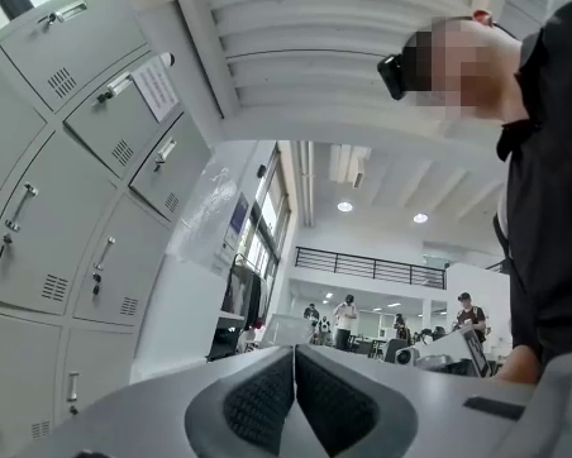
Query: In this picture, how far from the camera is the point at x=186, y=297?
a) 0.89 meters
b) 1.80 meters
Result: a
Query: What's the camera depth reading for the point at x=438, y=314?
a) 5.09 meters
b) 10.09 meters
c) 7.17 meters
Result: a
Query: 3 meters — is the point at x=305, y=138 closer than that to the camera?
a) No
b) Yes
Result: b
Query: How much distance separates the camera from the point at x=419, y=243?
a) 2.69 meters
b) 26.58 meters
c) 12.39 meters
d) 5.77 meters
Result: d
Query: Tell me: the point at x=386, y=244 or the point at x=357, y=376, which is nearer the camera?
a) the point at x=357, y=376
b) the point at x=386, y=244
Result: a
